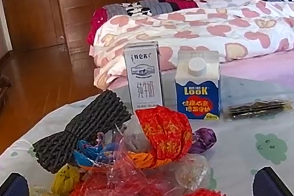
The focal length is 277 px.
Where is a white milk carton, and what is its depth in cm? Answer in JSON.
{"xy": [142, 75], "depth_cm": 45.4}
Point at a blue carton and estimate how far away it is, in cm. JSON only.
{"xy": [198, 84], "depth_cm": 43.8}
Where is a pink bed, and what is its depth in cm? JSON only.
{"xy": [232, 35], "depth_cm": 112.5}
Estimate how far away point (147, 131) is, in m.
0.311
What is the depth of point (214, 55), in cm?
44.2
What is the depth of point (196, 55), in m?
0.446
